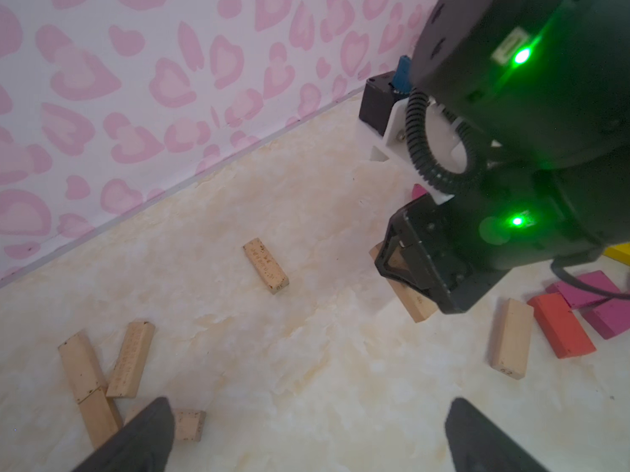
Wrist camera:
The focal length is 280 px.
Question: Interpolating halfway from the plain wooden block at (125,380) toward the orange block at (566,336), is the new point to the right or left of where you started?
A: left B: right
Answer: B

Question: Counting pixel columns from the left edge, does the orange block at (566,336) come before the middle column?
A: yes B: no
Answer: B

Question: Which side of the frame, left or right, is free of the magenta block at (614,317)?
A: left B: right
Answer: A

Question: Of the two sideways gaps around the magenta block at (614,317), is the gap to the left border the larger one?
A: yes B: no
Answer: A

